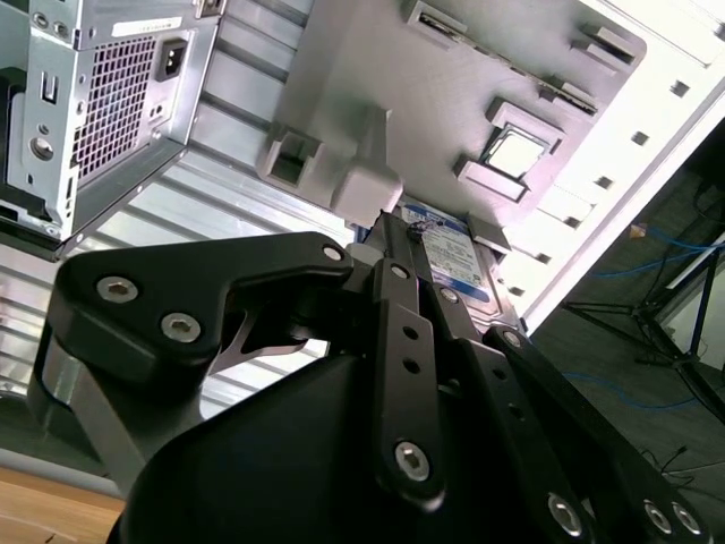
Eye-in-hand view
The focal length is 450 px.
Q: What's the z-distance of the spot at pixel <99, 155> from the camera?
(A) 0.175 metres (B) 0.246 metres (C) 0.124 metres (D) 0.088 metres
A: B
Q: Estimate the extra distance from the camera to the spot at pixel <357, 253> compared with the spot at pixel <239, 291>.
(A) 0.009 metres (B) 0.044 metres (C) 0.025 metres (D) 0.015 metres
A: B
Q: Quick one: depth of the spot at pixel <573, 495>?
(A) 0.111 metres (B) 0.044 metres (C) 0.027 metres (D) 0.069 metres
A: D
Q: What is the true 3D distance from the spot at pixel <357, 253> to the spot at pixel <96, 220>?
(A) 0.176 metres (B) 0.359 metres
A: A
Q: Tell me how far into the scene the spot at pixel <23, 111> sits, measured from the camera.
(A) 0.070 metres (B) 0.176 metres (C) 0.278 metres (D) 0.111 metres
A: B
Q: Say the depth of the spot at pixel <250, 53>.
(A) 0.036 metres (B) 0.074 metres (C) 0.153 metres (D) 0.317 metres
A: D
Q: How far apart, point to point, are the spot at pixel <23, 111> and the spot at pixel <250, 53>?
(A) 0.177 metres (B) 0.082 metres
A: A
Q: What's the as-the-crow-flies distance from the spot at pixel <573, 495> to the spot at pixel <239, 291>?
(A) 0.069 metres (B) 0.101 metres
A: A
